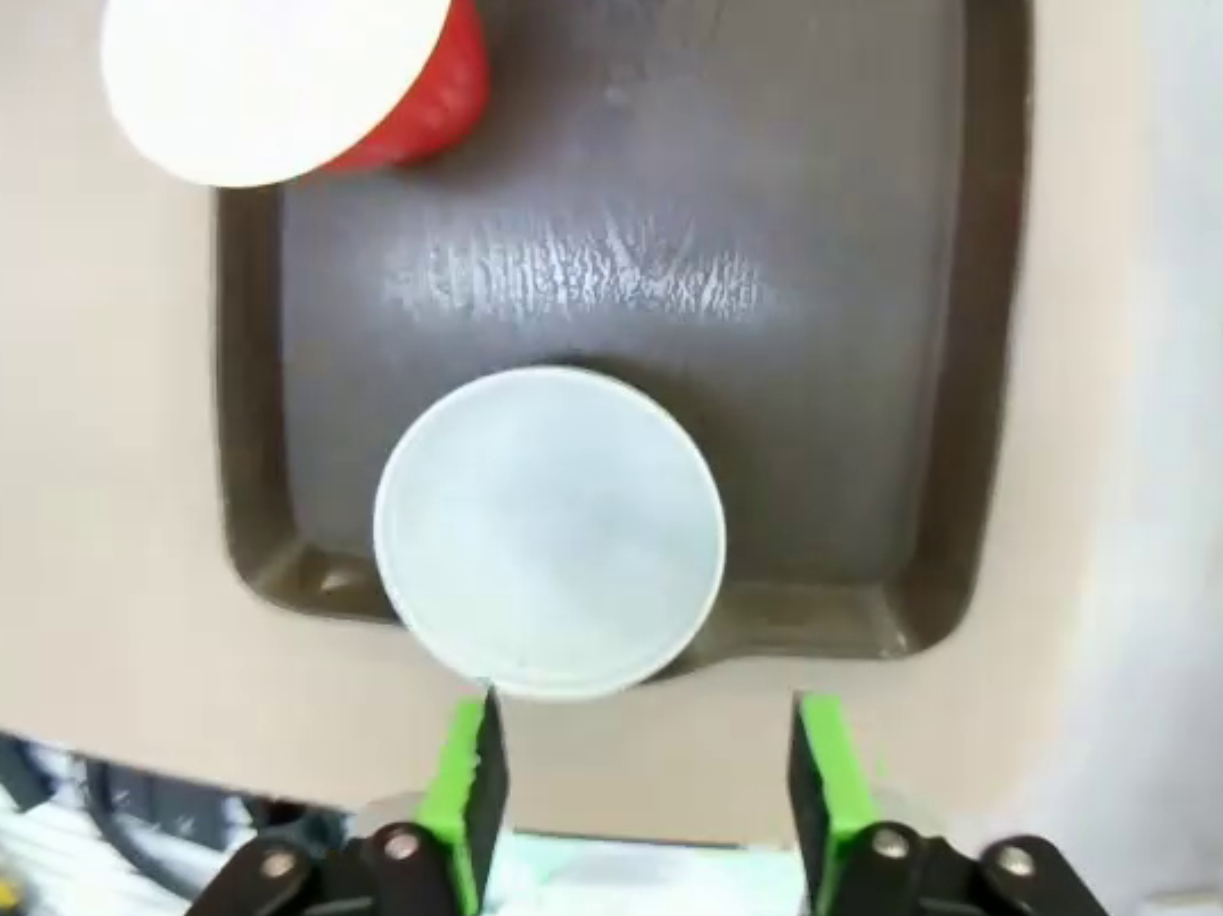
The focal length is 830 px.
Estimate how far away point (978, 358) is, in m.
0.28
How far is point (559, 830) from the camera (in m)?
0.36
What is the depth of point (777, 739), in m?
0.34
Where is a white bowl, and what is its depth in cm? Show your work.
Pixel: (554, 543)
Endpoints: (550, 367), (550, 698)
Apparent size = 698 - 367 = 331 px
Real size ≈ 11.3 cm
Depth = focal length × real size / apparent size = 830 × 11.3 / 331 = 28.3 cm
